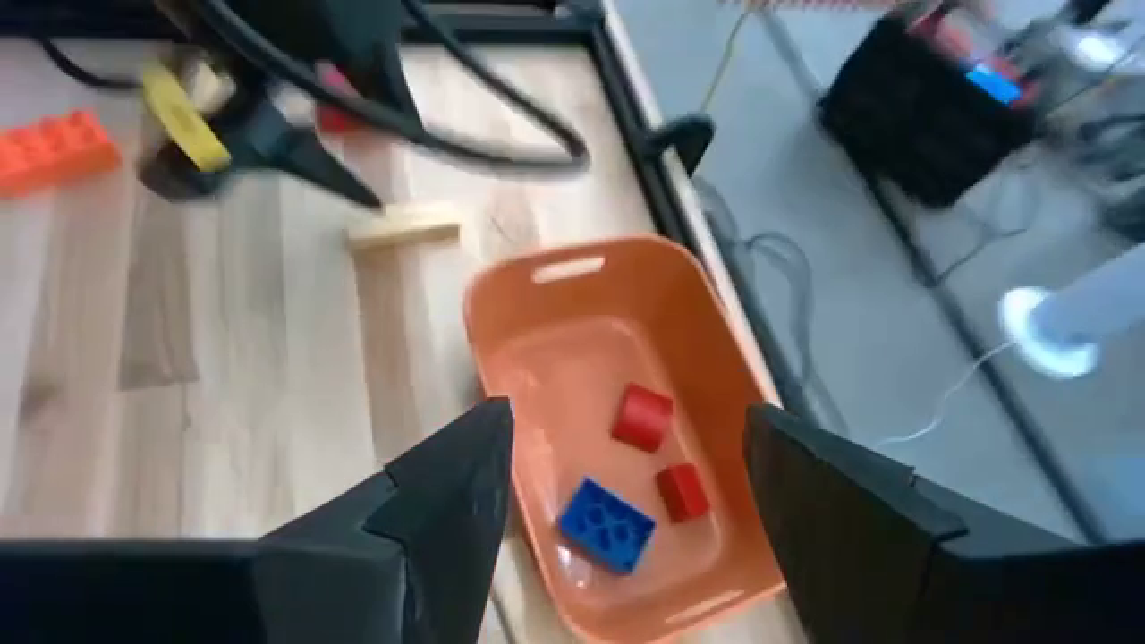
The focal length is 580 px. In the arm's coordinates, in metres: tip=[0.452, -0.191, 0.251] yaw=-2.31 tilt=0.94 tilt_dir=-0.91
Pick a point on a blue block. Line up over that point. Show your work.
Blue block: at (602, 521)
Spot straight below the gripper: (495, 597)
Gap right in the picture ≈ 0.054 m
Gap up in the picture ≈ 0.037 m
Picture right, in the arm's axes = (cos(yaw), sin(yaw)) = (cos(-2.31), sin(-2.31)) = (-0.674, -0.739)
Picture up, in the arm's axes = (-sin(yaw), cos(yaw)) = (0.739, -0.674)
Move = gap right × picture right + gap up × picture up = 0.054 × (-0.674, -0.739) + 0.037 × (0.739, -0.674) = (-0.009, -0.065) m
Target = tip + move = (0.452, -0.191) + (-0.009, -0.065) = (0.443, -0.256) m
Distance to move = √((-0.009)² + (-0.065)²) = 0.066 m
Already lined up (within 0.02 m)? 0.066 ≥ 0.02, so no
